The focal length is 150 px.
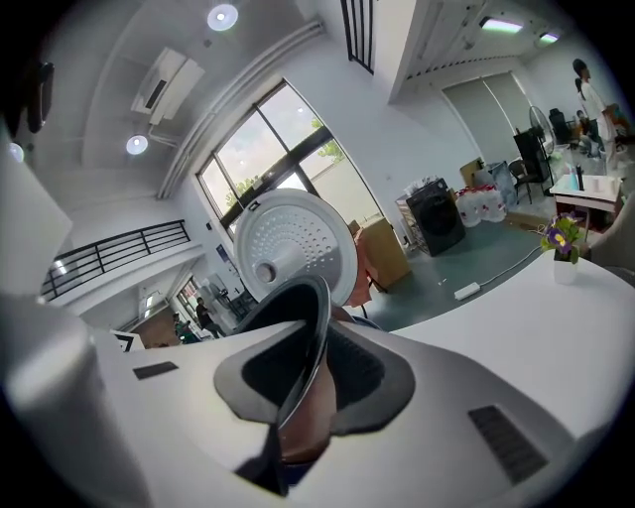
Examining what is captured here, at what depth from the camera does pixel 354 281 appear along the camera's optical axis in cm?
24.6

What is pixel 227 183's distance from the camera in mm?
3310

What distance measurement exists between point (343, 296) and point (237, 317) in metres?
4.290

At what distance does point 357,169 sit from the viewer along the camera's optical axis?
2.431 meters

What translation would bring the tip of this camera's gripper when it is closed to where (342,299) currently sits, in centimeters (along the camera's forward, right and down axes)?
(15.5, 5.3, 4.0)

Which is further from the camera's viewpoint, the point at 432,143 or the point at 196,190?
the point at 196,190

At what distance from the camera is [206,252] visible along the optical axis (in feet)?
12.296

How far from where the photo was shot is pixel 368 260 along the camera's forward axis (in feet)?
5.502

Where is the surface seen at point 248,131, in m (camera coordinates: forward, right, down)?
(2.868, -1.659, -2.804)

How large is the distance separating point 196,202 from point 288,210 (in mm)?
4708

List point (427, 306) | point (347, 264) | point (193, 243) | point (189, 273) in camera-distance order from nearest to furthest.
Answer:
1. point (347, 264)
2. point (427, 306)
3. point (193, 243)
4. point (189, 273)

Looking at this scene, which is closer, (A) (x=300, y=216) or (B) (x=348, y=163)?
(A) (x=300, y=216)

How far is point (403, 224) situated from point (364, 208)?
0.798 meters

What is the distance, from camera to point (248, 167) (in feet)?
10.246

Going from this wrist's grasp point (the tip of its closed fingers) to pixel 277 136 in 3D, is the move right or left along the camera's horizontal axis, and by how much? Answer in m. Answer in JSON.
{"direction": "left", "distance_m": 0.867}

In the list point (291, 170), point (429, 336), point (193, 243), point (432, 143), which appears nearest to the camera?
point (429, 336)

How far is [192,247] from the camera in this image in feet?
11.536

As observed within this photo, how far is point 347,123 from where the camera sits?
2173 millimetres

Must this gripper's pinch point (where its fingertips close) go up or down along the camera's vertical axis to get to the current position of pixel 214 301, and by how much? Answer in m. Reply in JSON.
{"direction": "down", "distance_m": 1.426}

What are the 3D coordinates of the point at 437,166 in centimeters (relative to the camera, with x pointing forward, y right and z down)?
(199.3, 207.4, -142.2)

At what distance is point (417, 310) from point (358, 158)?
243.1 centimetres

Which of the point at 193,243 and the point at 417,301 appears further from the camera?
the point at 193,243

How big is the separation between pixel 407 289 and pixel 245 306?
372.1 centimetres

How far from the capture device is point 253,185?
314.8cm

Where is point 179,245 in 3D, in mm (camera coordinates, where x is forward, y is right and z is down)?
(3146, -3692, -64)

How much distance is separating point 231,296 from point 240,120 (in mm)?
4723

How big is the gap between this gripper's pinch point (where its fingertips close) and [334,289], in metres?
0.170
